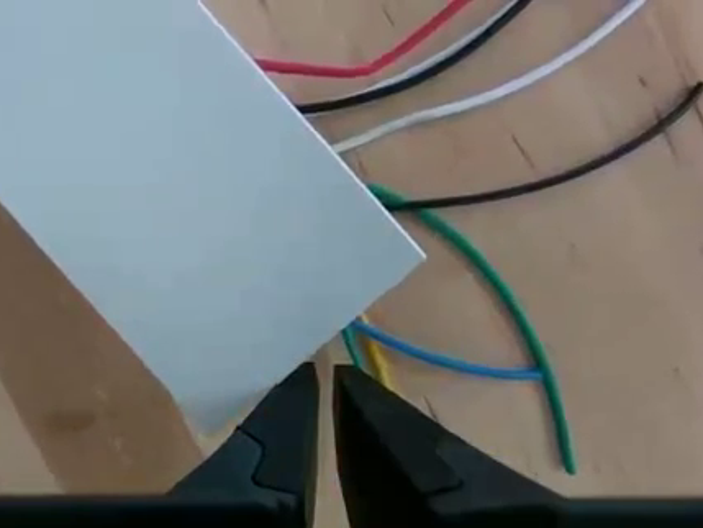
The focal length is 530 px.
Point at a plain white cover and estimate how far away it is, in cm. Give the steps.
Pixel: (122, 125)
Opposite edges: (19, 222), (228, 37)
Apparent size = √((228 − 19)² + (222 − 37)²) = 279 px
True size ≈ 5.2 cm
Depth = focal length × true size / apparent size = 530 × 5.2 / 279 = 9.9 cm
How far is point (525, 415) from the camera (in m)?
0.14
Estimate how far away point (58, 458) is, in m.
0.16
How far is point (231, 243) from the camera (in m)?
0.10
